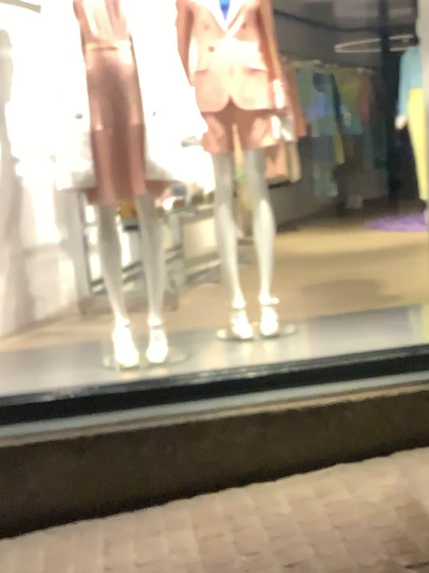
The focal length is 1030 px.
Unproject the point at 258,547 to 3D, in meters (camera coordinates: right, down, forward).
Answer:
(0.14, 0.84, 3.27)

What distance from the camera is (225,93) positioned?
14.6 ft

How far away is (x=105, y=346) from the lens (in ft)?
13.7

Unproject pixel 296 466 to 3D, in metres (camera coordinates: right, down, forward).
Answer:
(0.31, 0.68, 3.88)

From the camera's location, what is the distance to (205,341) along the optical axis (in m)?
4.35

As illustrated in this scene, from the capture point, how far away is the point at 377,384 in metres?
3.92

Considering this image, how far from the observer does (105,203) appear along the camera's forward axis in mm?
4092

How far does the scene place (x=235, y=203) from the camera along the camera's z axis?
4515 millimetres

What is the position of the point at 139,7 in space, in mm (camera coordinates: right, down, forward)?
(-293, -1100, 4129)

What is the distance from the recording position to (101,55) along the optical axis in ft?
13.2

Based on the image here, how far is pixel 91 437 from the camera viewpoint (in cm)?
378

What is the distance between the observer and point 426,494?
3.45 meters
